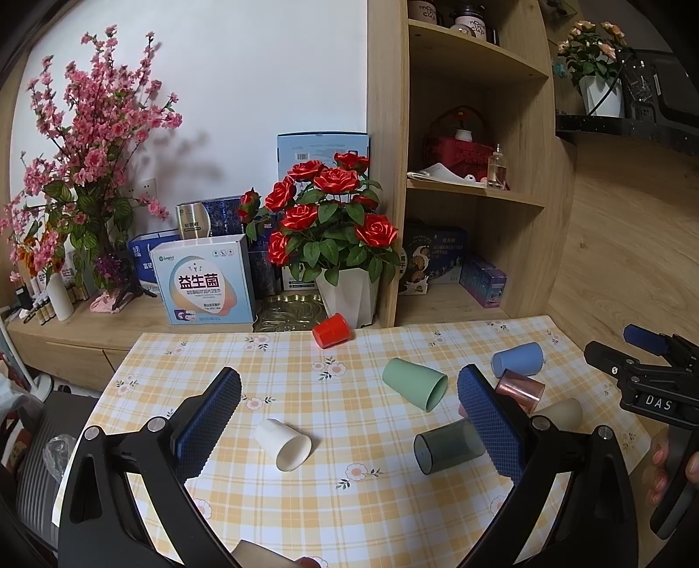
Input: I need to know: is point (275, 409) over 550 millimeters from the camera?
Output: No
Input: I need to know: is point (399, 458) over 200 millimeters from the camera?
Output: Yes
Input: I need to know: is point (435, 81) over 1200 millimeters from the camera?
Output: No
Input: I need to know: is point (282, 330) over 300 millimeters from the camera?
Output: Yes
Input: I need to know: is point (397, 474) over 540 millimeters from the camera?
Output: No
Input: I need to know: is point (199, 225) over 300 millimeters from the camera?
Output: Yes
